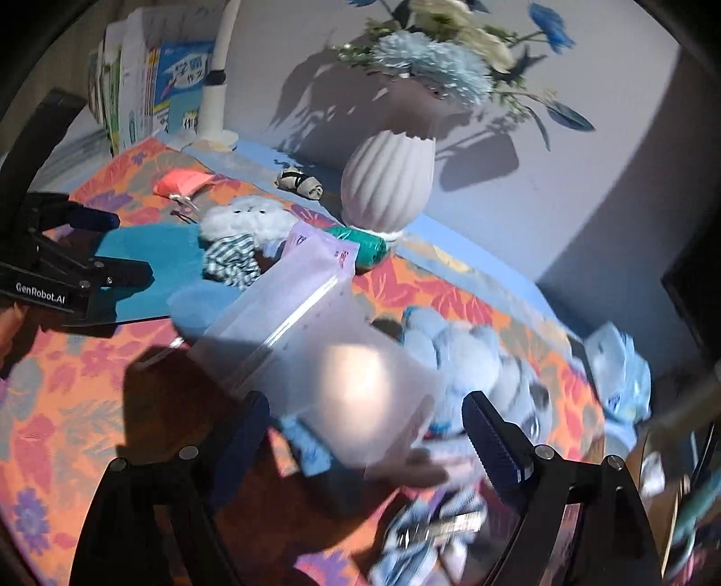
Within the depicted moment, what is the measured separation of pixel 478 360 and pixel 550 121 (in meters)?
0.312

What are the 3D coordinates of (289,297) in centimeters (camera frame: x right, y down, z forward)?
(-3.6, -1.1, 13.0)

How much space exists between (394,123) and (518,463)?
0.262 metres

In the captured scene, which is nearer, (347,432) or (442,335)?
(347,432)

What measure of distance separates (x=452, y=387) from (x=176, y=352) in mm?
172

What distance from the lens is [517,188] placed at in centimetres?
29.6

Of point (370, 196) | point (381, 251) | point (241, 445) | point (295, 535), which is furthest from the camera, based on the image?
point (370, 196)

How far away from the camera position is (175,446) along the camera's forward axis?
0.380 ft

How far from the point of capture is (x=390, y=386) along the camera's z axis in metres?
0.120

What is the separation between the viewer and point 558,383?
0.227m

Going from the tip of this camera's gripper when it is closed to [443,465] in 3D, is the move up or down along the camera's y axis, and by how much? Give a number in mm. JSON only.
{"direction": "down", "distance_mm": 40}

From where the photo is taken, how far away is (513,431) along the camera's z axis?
0.254 feet

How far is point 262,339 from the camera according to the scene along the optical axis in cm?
12.4

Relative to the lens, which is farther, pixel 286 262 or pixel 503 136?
pixel 503 136

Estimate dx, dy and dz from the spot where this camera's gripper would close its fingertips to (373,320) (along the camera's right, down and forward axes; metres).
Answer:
(0.006, -0.036, 0.084)

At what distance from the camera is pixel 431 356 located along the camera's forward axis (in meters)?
0.157

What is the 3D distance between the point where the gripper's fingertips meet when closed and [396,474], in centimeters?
4.7

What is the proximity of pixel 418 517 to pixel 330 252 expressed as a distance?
150 millimetres

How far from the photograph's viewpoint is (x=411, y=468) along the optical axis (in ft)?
0.427

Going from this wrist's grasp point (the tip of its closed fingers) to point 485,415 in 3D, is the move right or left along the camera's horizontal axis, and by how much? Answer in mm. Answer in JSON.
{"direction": "right", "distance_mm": 42}

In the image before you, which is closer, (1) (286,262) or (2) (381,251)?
(1) (286,262)

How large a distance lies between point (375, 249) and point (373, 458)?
0.493ft

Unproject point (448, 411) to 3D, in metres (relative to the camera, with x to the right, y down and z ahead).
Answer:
(0.047, 0.051, 0.146)

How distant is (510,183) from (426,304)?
0.220 m

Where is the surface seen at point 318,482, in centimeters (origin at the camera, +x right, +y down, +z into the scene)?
(-2.4, 8.7, 13.0)

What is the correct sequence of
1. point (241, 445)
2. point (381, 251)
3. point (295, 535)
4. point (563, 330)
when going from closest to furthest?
point (241, 445)
point (295, 535)
point (381, 251)
point (563, 330)

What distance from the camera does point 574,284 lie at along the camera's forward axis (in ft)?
1.080
